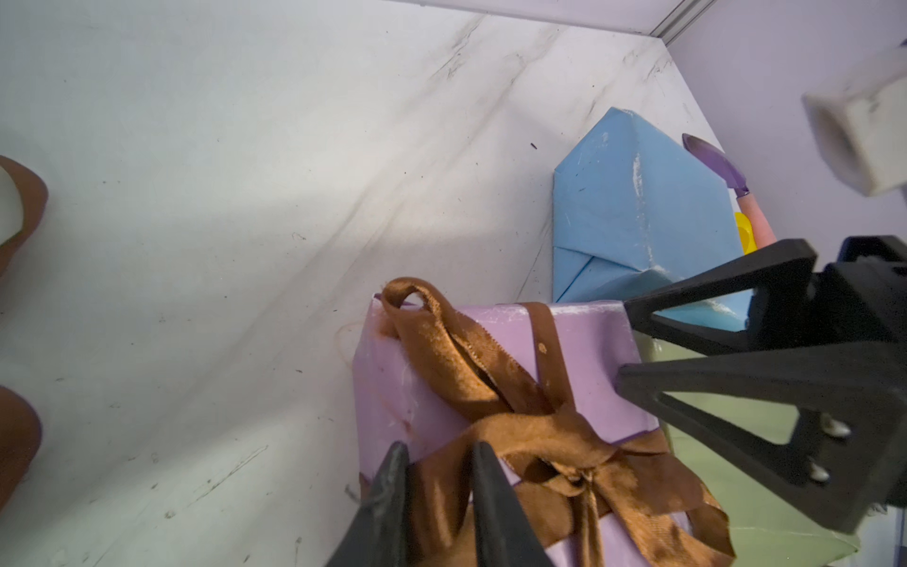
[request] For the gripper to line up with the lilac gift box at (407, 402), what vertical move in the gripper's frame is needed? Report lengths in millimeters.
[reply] 8 up
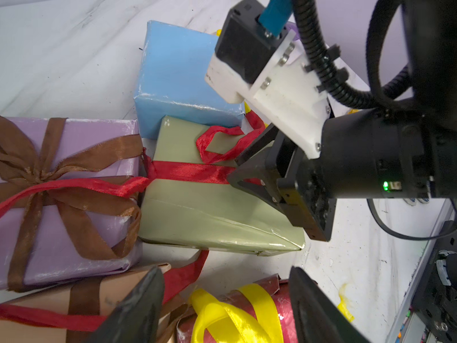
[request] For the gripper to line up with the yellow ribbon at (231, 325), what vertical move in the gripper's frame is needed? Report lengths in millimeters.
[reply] 82 down
